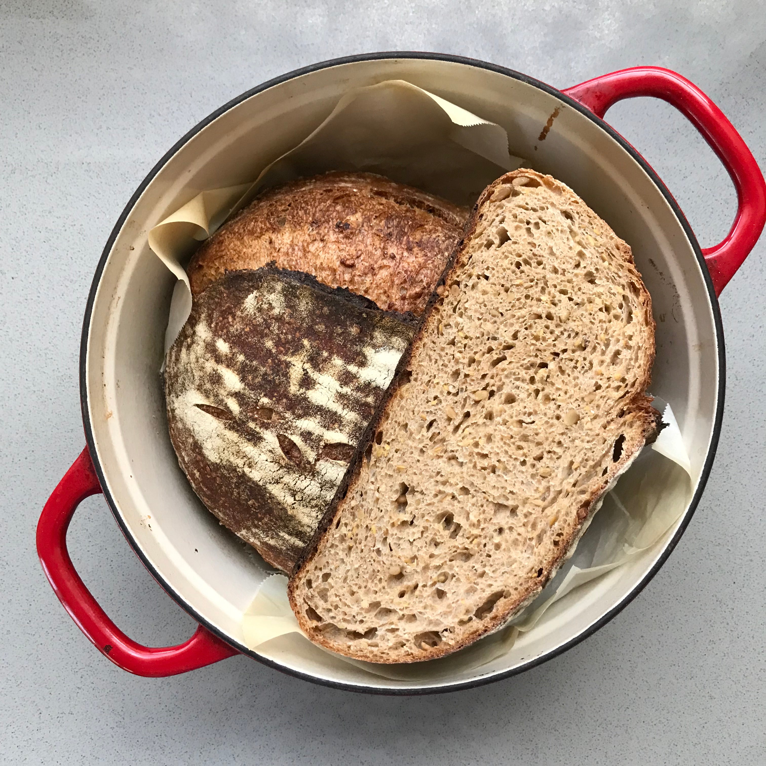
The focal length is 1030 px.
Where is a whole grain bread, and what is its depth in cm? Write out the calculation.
Position in the image: (488, 434)
Opposite edges: (369, 660), (599, 220)
Size in pixels = sqrt((599 - 369)^2 + (660 - 220)^2) = 496 px
Physical size: about 19.5 cm
Depth = focal length * physical size / size in pixels = 1030 * 19.5 / 496 = 40.5 cm
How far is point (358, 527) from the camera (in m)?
0.41
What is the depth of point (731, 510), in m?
0.48
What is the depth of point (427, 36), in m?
0.49
